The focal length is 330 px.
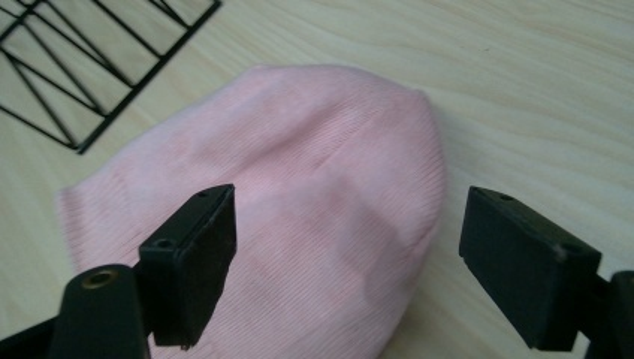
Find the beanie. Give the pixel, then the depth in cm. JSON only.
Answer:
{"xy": [314, 202], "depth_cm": 15.9}

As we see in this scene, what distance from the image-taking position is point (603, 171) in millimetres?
154

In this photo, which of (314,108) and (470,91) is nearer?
(314,108)

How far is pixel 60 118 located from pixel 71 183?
6.4 centimetres

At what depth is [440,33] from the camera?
19.7 centimetres

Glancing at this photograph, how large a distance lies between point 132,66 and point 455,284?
0.278m

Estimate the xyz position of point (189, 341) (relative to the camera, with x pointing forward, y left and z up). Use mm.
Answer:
(68, 27, -34)

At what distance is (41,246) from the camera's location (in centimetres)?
23.1

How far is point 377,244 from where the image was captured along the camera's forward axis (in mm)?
137

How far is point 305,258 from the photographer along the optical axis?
150mm

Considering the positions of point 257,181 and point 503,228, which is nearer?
point 503,228

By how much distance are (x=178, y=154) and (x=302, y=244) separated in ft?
0.287

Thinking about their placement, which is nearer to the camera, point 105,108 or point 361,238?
point 361,238

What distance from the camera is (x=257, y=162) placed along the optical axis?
0.174 meters

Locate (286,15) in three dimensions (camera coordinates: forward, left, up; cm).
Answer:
(23.4, 2.2, 11.8)

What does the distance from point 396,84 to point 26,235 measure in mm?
280

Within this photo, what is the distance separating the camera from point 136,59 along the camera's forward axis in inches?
10.30

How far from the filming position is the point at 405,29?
0.204 metres
